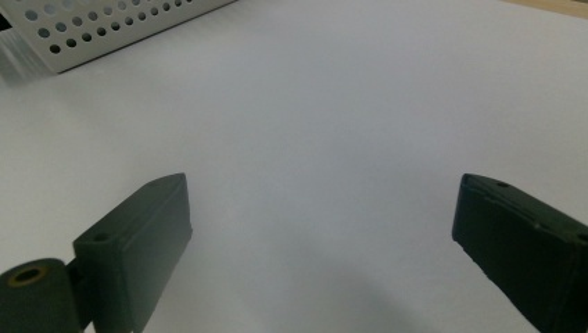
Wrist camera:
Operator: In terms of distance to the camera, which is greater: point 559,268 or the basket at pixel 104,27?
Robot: the basket at pixel 104,27
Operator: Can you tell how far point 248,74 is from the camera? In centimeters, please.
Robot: 27.1 centimeters
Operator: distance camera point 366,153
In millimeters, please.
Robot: 195 millimeters
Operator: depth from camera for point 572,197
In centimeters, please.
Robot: 16.1 centimeters
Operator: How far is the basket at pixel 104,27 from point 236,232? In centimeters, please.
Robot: 27.7 centimeters
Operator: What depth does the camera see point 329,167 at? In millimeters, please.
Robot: 190 millimeters
